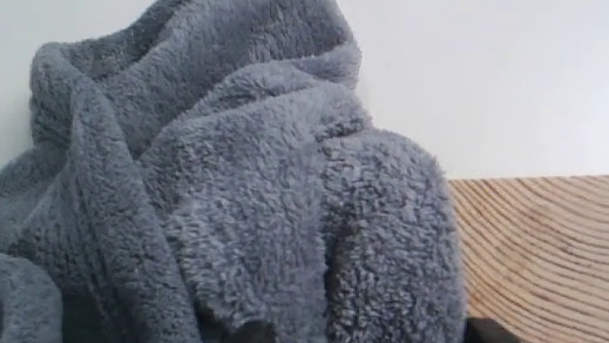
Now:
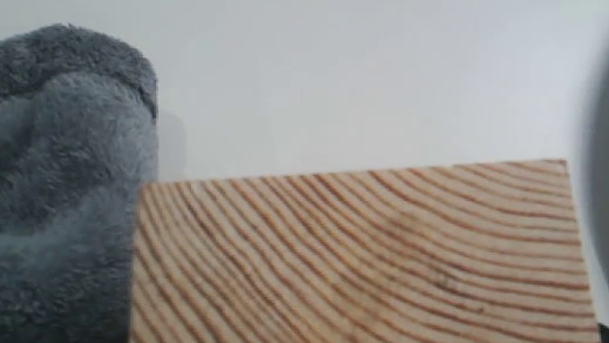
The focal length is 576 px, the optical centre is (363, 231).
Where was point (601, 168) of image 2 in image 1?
out of view
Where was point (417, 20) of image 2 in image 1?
[536, 72]
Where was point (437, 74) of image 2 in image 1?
[549, 114]
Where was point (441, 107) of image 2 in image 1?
[551, 140]
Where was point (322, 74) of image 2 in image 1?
[461, 108]
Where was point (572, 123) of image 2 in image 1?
out of view
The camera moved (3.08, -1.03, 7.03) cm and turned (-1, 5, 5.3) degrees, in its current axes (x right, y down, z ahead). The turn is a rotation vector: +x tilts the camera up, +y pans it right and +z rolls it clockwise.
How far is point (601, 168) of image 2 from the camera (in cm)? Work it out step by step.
In image 1: out of view, so can't triangulate
Depth ≈ 19.4 cm
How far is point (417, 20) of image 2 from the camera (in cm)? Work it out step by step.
In image 1: (536, 72)
Lens distortion: small
With the camera's turn undone = (536, 72) rotated by (1, -5, -5.3) degrees = (468, 52)
Parallax in x = 468 - 417 = 51 px
Pixels from centre = 468 - 363 = 105 px
Depth = (focal length × move right - pixels from centre × move ahead) / parallax = (576 × 3.08 - 105 × 7.03) / 51 = (1774.08 - 738.15) / 51 = 1035.93 / 51 = 20.3 cm
